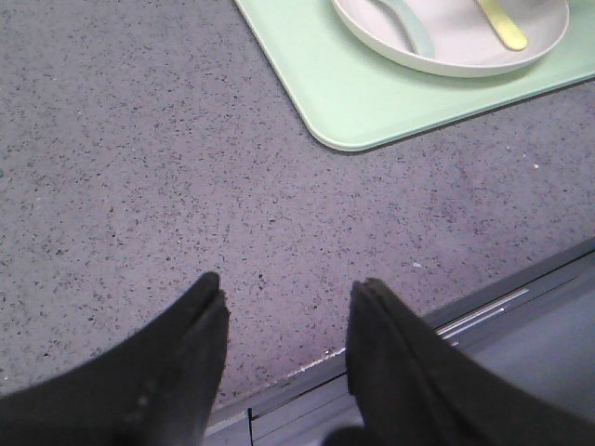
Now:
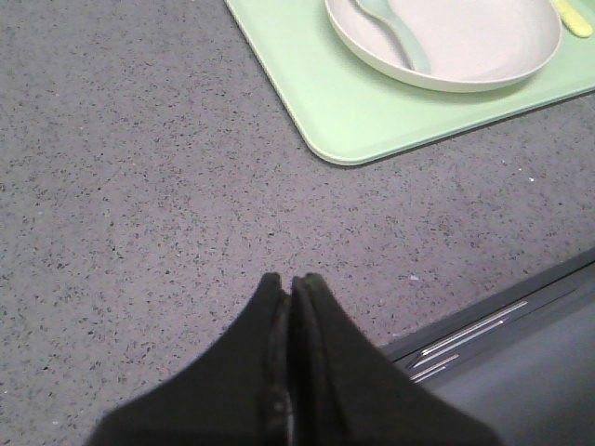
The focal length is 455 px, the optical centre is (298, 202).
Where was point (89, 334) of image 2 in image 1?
[90, 320]
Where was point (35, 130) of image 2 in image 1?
[33, 115]
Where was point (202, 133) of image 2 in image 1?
[202, 118]
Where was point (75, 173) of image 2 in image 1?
[74, 158]
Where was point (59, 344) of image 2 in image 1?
[60, 330]
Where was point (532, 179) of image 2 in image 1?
[536, 166]
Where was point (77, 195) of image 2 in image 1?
[76, 181]
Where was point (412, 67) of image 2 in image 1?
[416, 51]
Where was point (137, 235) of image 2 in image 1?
[137, 221]
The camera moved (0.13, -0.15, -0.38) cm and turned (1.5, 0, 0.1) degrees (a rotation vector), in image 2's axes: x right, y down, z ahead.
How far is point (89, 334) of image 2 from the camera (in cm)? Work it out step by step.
Same point in image 1: (90, 320)
Lens distortion: small
With the camera's turn undone = (90, 320) rotated by (-1.5, 0, -0.1) degrees = (89, 333)
Shift in y = 333 - 334 = -1 px, too small to triangulate
Depth ≈ 27.1 cm
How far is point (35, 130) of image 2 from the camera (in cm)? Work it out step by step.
Same point in image 1: (33, 115)
Lens distortion: small
With the camera's turn undone = (33, 115) rotated by (-1.5, 0, -0.1) degrees = (34, 128)
Shift in y = 128 - 130 = -2 px, too small to triangulate
Depth ≈ 35.4 cm
